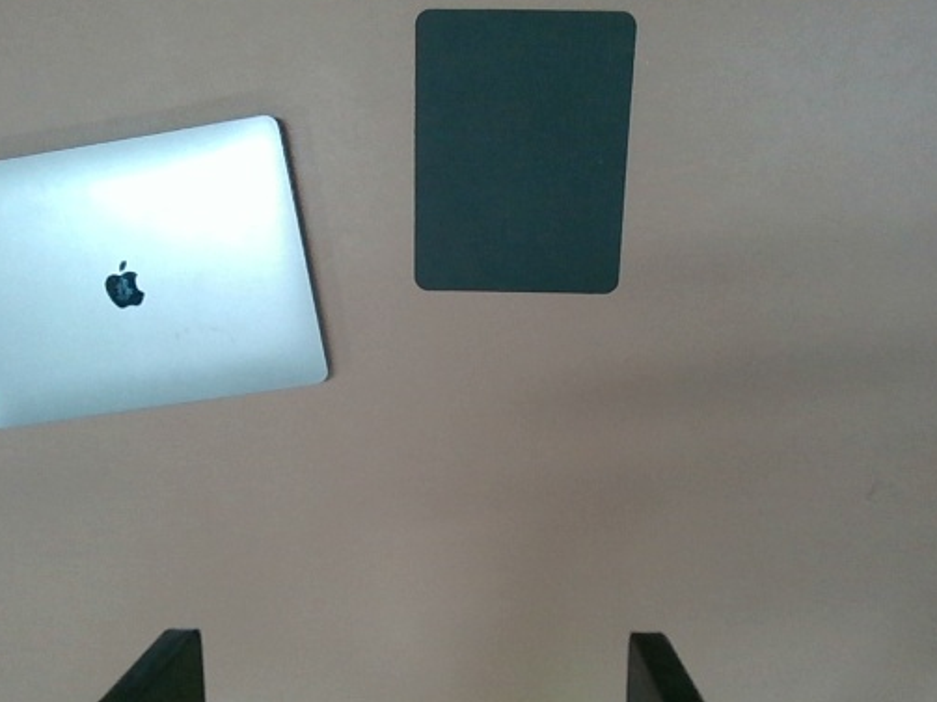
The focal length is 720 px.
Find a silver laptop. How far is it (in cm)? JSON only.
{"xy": [122, 276], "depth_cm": 58.1}
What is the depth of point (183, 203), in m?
0.56
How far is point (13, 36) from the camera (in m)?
0.54
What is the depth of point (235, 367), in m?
0.60
